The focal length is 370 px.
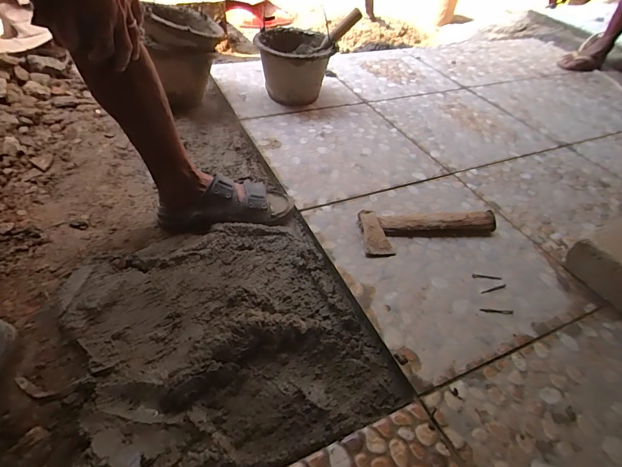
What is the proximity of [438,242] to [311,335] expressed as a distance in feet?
1.029

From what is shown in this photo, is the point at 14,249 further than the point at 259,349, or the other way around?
the point at 14,249

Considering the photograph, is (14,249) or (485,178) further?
(485,178)

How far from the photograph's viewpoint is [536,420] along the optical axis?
48.7cm

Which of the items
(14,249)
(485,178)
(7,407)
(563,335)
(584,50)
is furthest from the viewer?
(584,50)

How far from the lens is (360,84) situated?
1.198m

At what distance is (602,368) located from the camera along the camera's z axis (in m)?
0.545

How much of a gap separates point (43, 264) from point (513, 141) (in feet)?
3.681

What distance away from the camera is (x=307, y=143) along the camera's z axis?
3.011ft

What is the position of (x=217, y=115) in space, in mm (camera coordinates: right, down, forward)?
(-262, -332, 1041)

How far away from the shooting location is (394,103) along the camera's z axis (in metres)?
1.126

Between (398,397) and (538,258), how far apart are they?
40.1 cm

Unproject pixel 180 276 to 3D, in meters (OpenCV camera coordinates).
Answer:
(-0.221, 0.072, 0.629)

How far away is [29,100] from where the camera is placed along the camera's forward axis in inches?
38.20

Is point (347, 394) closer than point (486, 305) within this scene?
Yes

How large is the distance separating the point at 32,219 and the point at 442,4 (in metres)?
2.411

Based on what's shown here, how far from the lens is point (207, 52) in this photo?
3.300ft

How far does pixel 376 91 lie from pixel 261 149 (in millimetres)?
485

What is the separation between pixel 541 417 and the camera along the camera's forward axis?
49.0 cm

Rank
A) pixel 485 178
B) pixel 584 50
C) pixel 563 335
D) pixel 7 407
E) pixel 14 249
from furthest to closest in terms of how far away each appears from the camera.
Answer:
1. pixel 584 50
2. pixel 485 178
3. pixel 14 249
4. pixel 563 335
5. pixel 7 407

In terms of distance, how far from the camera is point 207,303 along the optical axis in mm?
594

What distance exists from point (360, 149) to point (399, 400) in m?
0.592

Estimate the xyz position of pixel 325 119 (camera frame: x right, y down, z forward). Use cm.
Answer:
(4.0, -31.0, 100.9)
